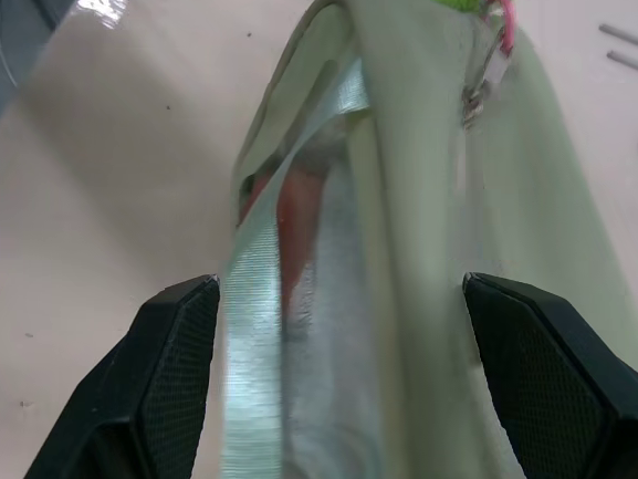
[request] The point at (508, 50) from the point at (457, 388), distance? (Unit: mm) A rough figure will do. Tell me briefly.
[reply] Straight line: 98 mm.
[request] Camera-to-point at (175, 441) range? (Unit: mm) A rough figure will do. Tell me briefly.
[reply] About 68 mm.
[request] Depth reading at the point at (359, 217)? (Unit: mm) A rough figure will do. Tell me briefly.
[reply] 104 mm from the camera.
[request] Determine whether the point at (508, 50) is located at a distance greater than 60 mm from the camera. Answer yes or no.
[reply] yes
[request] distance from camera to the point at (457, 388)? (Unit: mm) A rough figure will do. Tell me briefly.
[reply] I'd say 88 mm.
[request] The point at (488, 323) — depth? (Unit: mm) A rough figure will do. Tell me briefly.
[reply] Close to 89 mm.
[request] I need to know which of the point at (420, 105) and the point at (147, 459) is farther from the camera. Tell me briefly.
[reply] Farther: the point at (420, 105)
